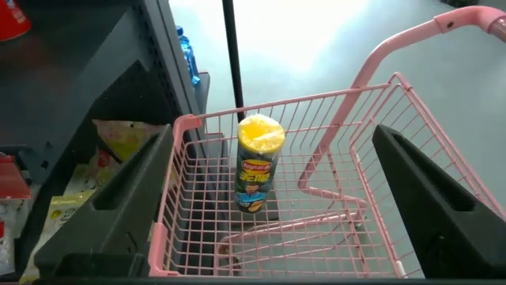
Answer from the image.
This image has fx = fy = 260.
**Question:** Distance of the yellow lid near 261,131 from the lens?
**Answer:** 34.7 centimeters

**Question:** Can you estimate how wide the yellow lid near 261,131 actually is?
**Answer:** 6.2 centimeters

